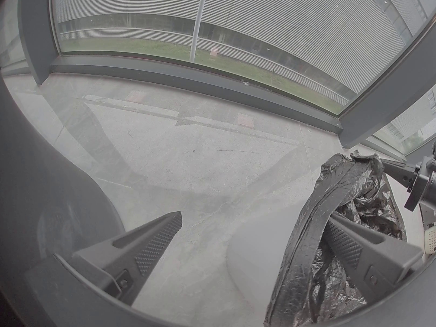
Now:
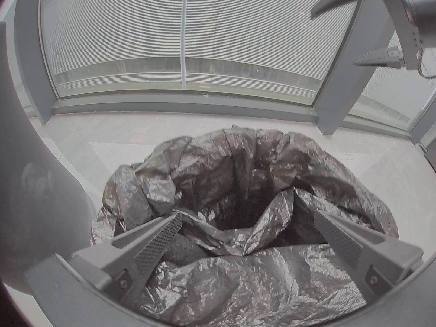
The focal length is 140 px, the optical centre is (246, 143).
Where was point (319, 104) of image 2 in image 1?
[347, 117]
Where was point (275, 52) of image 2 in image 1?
[329, 58]
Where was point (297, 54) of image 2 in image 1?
[348, 65]
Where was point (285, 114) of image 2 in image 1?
[318, 120]
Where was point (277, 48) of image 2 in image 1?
[333, 54]
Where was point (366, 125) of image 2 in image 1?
[375, 142]
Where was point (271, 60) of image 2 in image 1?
[322, 64]
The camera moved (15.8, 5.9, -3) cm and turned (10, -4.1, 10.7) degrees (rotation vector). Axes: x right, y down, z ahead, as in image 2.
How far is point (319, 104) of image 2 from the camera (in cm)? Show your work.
Match in image 1: (347, 117)
Lens distortion: too large to triangulate
Depth by eye ≈ 57.5 cm
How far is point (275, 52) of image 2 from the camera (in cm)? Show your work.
Match in image 1: (329, 58)
Lens distortion: too large to triangulate
Depth by eye ≈ 45.7 cm
